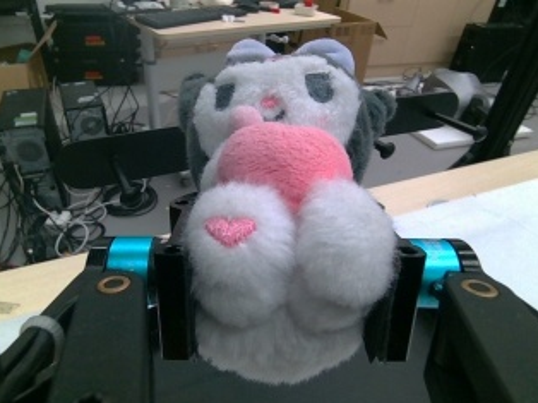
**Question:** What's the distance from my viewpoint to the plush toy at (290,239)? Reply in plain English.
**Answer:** The plush toy at (290,239) has a depth from the camera of 7.0 centimetres.

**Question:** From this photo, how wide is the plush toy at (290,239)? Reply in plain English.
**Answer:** Measured across, the plush toy at (290,239) comes to 3.8 centimetres.

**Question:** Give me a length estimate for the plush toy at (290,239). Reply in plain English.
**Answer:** From one end to the other, the plush toy at (290,239) is roughly 7.7 centimetres.

